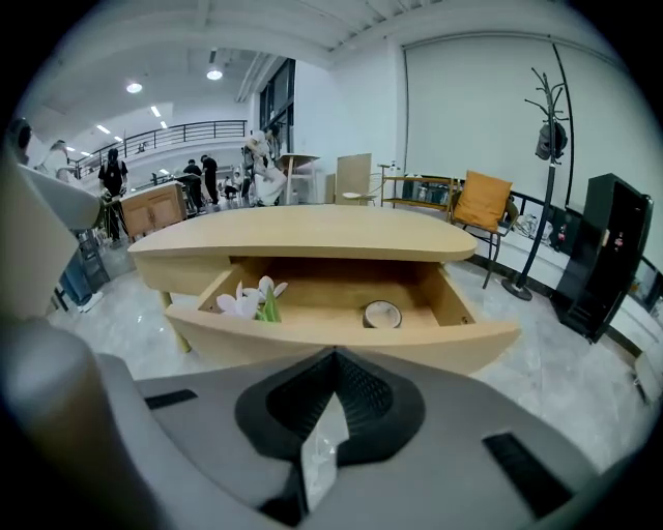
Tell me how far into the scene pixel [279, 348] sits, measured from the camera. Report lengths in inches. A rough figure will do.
4 inches
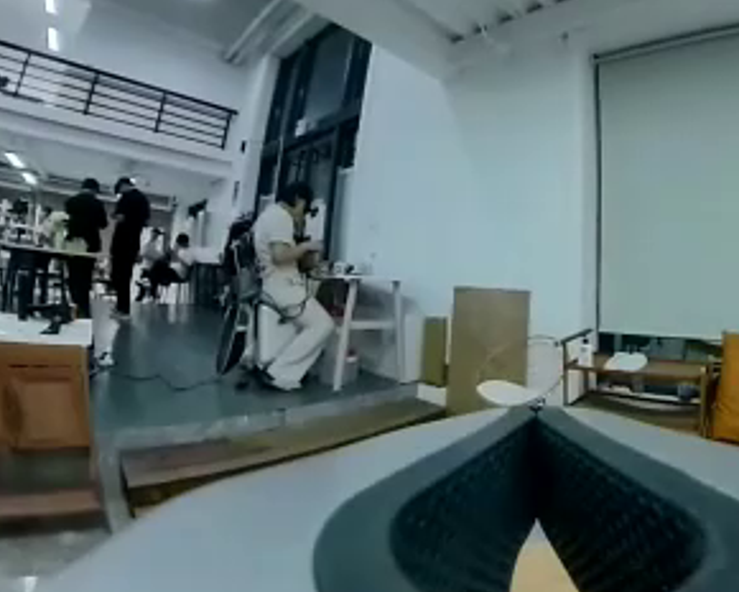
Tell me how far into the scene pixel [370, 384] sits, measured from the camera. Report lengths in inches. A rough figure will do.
115 inches
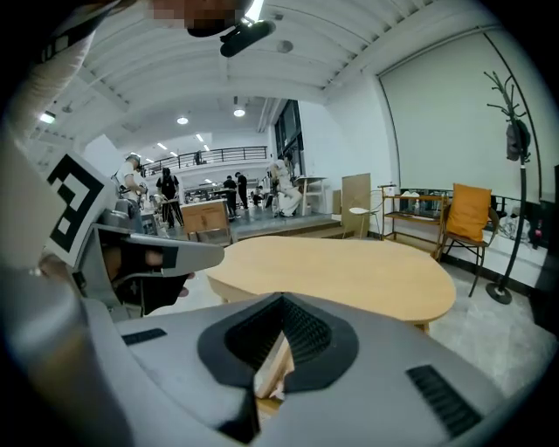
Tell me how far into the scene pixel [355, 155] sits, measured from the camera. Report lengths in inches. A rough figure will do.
74 inches
